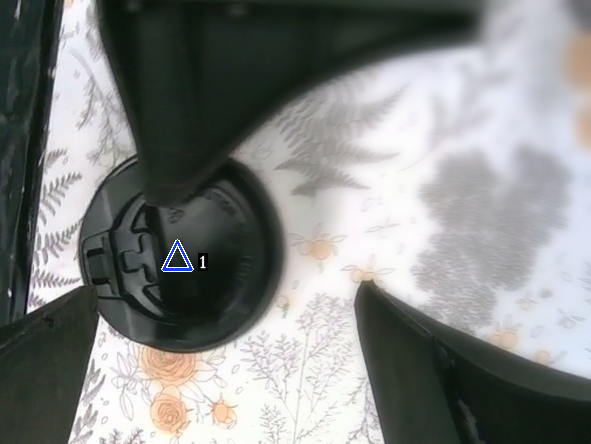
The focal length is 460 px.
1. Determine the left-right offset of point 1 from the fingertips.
About 2.0 cm to the left, I think.
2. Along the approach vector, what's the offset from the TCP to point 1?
Still 3.1 cm.
